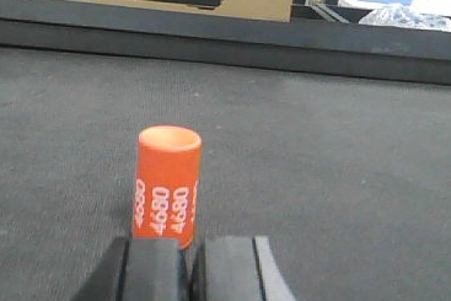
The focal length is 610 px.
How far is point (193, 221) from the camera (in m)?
0.441
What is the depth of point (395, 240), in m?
0.479
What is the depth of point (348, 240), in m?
0.474
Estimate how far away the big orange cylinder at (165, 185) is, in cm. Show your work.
Actual span ≈ 4.4 cm
Edge pixels: (135, 183), (197, 188)
Apparent span = sqrt((197 - 135)^2 + (188 - 183)^2) = 62 px
Distance from the camera = focal length * actual span / apparent span = 610 * 4.4 / 62 = 43.3 cm
